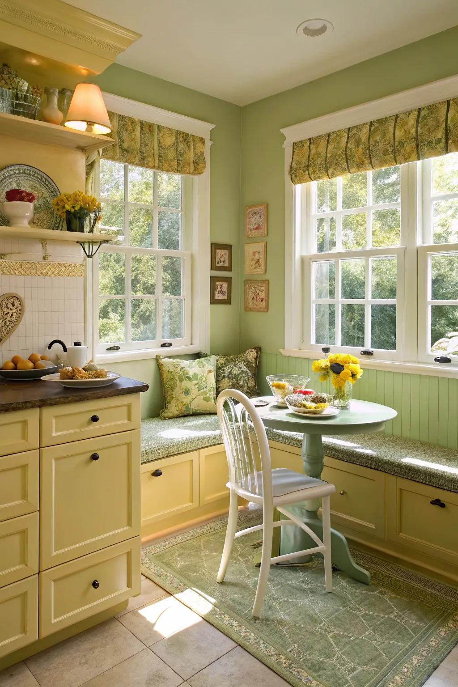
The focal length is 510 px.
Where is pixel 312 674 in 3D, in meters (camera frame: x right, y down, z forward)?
(0.30, 1.21, 1.85)

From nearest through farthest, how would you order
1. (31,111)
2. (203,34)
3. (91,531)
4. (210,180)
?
(91,531), (31,111), (203,34), (210,180)

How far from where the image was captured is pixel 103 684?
1828 millimetres

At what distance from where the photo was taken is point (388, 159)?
3.06 m

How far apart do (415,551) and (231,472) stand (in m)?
1.06

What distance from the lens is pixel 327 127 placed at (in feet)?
11.2

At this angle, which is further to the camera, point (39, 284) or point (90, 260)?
point (90, 260)

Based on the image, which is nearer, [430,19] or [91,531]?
[91,531]

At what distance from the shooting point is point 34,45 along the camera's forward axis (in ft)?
7.95

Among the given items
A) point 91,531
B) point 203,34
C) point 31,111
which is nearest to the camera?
point 91,531

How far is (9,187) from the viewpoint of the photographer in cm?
254

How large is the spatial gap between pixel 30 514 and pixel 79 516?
211 mm

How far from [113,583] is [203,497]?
1.04 metres

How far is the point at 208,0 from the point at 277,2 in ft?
1.17

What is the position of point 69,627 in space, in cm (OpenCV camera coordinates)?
(-66, 117, 208)

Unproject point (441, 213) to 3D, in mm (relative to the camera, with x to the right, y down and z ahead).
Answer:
(1255, -769, 2990)

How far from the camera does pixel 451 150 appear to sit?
9.14 ft

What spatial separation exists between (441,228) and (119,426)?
7.12ft

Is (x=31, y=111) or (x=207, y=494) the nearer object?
(x=31, y=111)

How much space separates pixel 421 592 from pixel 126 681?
1387 millimetres

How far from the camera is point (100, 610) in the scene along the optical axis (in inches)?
83.5

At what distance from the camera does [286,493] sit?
2.23m

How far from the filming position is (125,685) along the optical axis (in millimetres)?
1819
